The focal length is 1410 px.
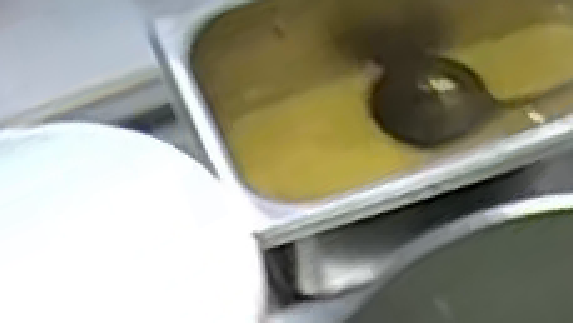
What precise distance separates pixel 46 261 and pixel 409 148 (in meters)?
0.233

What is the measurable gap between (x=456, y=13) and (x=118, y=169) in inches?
9.85

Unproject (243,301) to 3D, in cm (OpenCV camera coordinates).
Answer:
(-1.9, 6.2, 61.7)

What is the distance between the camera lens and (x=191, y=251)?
0.633m

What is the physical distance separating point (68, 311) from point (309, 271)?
14.0 cm

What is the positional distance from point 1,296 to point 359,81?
248 millimetres

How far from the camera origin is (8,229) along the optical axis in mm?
645

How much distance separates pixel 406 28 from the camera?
2.674 feet

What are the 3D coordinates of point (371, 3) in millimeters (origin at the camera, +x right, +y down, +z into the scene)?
(49, -90, 803)

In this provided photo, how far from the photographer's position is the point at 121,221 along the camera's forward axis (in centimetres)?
64.3

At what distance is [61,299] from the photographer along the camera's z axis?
2.058 ft

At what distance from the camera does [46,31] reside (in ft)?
2.861

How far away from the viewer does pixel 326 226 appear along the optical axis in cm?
69.7

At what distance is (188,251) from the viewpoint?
0.633m

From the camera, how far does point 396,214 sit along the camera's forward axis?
69.5cm

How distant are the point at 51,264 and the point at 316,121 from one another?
0.194 meters

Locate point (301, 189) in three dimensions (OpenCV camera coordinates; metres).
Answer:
(0.008, 0.015, 0.765)
